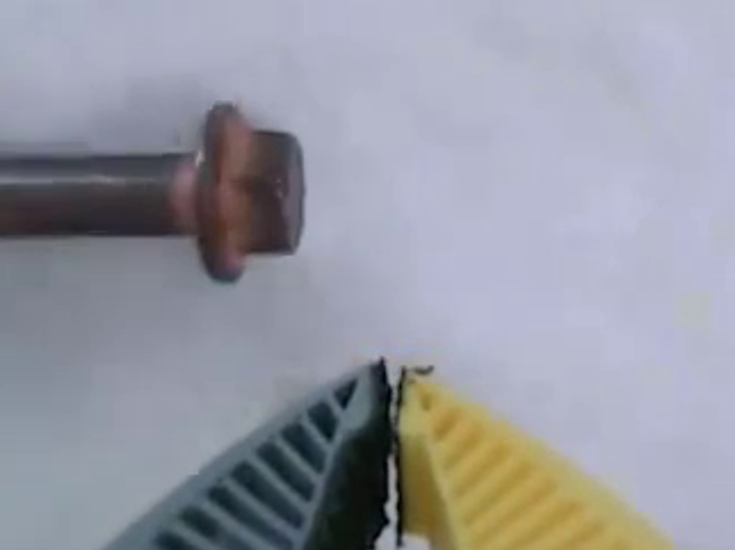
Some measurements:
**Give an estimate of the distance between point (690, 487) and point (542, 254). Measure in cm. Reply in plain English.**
Point (690, 487) and point (542, 254) sit about 5.5 cm from each other.

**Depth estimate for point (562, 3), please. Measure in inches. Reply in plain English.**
Point (562, 3) is at a depth of 5.1 in.

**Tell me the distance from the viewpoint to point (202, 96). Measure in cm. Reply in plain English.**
From the lens, point (202, 96) is about 13.4 cm away.

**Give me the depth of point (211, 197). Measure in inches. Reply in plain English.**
Looking through the camera, point (211, 197) is about 5.4 in away.

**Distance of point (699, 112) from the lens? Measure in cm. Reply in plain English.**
Along the camera's viewing axis, point (699, 112) is 13.9 cm out.

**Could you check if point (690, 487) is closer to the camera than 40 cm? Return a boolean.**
true

